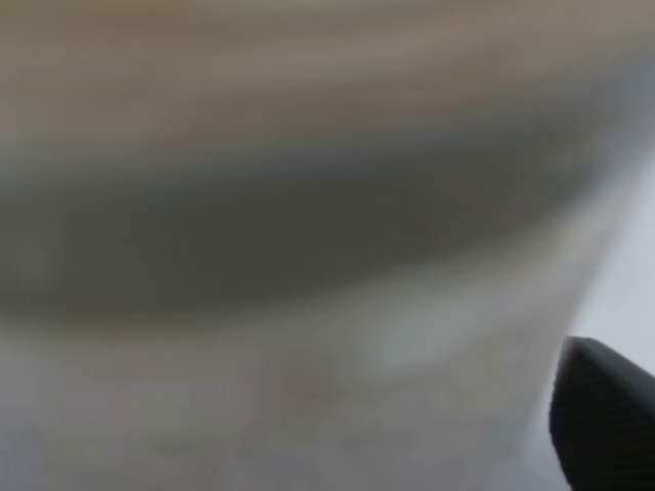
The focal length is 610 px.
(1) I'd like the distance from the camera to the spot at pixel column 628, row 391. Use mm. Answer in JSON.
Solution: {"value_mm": 101}
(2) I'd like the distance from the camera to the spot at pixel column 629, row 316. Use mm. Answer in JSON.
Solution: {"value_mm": 158}
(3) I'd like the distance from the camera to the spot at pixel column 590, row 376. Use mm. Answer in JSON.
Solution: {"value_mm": 112}
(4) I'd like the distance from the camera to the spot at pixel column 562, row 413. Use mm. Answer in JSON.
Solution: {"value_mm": 125}
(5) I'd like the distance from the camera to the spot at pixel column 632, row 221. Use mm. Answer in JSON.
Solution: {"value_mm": 172}
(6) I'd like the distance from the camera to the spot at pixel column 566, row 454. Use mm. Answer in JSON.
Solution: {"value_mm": 122}
